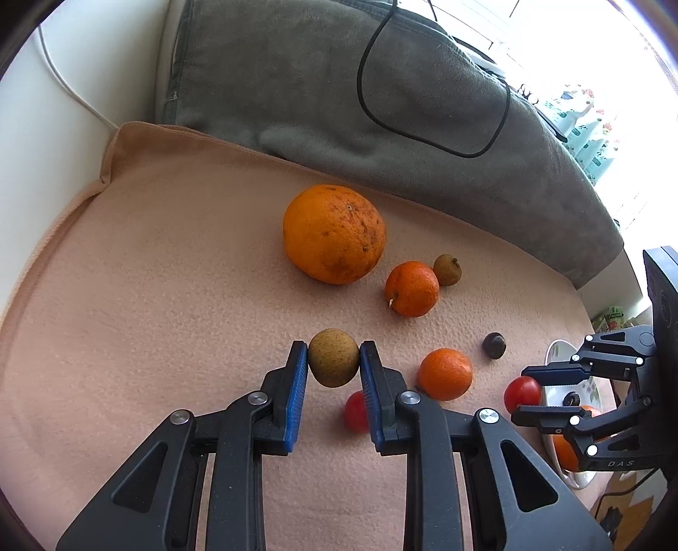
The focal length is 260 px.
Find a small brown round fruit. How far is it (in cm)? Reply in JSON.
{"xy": [333, 349], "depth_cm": 11.2}
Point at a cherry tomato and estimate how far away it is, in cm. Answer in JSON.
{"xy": [523, 391], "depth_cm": 13.7}
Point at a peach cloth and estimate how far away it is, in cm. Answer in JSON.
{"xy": [163, 295], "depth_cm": 13.5}
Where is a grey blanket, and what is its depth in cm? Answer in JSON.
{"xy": [262, 75], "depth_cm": 18.1}
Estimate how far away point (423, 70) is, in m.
0.161
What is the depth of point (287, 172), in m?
0.243
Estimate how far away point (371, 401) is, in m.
0.083
